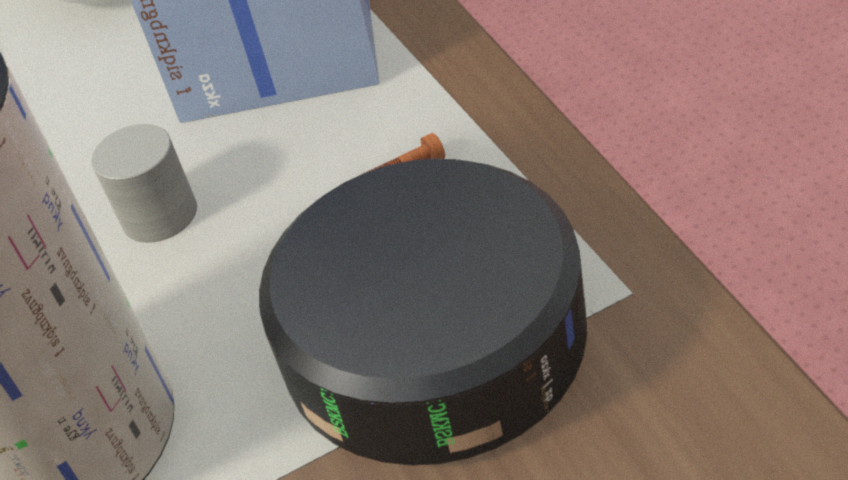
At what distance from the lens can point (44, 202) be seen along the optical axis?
0.866 ft

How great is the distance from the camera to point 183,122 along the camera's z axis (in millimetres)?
427

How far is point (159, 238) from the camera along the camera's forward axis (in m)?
0.39

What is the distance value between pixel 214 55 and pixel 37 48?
0.11m

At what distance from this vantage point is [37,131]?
0.876ft

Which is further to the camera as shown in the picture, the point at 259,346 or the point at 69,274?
the point at 259,346

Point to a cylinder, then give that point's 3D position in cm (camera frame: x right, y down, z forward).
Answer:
(144, 182), at (-8.5, -1.8, 36.9)

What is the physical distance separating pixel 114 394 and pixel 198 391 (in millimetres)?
45

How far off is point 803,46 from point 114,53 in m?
1.30

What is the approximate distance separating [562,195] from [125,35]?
0.652 ft

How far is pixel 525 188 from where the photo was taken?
326 mm

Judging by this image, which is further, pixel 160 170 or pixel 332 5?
pixel 332 5

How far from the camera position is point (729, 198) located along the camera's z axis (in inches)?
56.18

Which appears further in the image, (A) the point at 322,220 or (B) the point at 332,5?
(B) the point at 332,5

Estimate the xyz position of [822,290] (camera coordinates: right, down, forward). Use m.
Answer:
(0.431, 0.055, 1.310)

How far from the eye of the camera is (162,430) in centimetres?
32.2

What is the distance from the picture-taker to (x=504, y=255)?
31.0 centimetres

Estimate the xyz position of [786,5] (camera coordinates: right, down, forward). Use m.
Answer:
(0.497, -0.321, 1.661)
